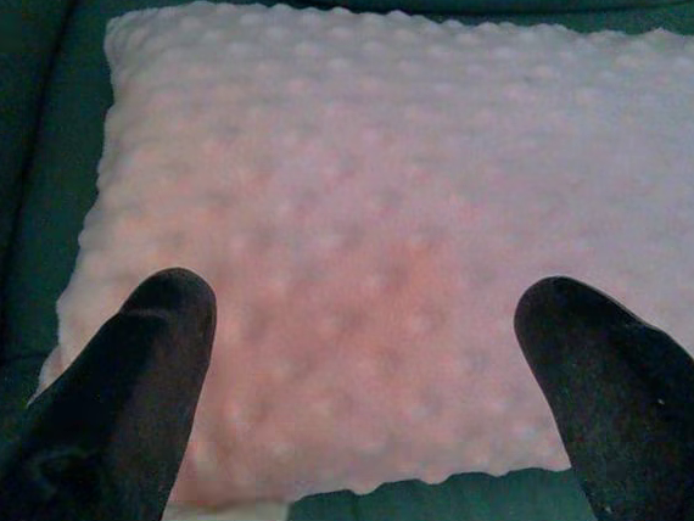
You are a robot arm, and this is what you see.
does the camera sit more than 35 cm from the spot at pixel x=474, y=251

Nope.

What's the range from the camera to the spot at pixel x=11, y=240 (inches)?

About 8.8 in.

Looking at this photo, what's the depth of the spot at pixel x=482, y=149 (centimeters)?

About 17.6 cm.

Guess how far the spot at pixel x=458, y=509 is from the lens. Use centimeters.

About 21.2 cm.

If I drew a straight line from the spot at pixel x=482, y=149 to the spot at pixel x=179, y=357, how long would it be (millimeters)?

About 133 mm.

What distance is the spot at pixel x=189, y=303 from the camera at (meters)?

About 0.088 m.

